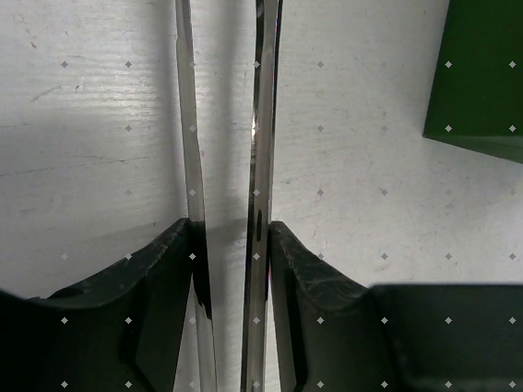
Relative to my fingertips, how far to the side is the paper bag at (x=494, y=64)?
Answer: Roughly 12.4 cm to the right for the paper bag at (x=494, y=64).
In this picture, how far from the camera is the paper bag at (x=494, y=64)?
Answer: About 16.9 cm.
